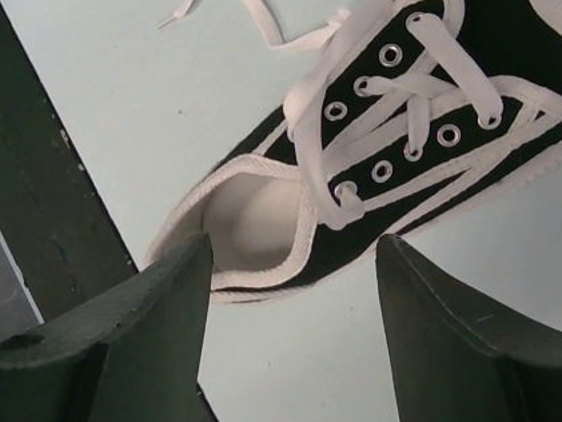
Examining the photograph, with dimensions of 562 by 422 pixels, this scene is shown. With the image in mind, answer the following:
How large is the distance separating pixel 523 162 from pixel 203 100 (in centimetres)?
18.8

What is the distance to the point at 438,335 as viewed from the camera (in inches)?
3.31

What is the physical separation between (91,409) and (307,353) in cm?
25.3

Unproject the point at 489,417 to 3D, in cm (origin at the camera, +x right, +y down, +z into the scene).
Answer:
(2.5, 2.4, 6.2)

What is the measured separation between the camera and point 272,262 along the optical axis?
240 mm

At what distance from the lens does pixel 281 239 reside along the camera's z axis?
10.18 inches

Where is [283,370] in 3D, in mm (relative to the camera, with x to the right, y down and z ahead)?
(2, 96, 320)

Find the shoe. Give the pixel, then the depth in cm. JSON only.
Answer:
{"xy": [451, 100], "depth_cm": 18.9}

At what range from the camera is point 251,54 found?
287 mm

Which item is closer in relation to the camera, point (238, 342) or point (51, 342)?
point (51, 342)

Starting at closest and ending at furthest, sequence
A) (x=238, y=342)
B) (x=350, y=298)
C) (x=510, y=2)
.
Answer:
(x=510, y=2) < (x=350, y=298) < (x=238, y=342)

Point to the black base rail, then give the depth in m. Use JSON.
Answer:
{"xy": [18, 160], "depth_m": 0.413}

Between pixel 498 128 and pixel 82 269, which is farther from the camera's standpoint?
pixel 82 269

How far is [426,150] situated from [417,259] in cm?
8.9

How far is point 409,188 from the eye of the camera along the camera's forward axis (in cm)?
19.9

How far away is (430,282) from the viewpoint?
103 mm

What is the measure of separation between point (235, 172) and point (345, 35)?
68 mm

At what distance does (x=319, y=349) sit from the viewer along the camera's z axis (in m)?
0.304

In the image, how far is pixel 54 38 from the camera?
36.9 cm
